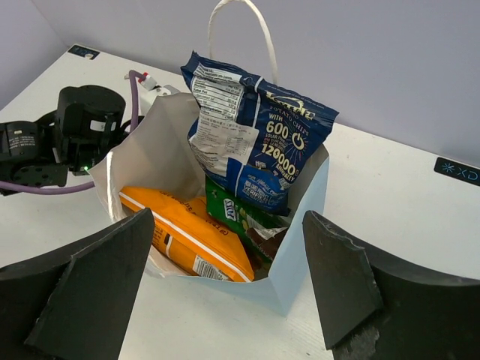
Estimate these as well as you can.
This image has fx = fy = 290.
how far forward must the claw go to be level with the packet located at (256, 133)
[mm]
Answer:
approximately 128 mm
The gripper needs to line up with the packet located at (256, 133); what side-to-side move does that take? [mm]
Answer:
right: 20 mm
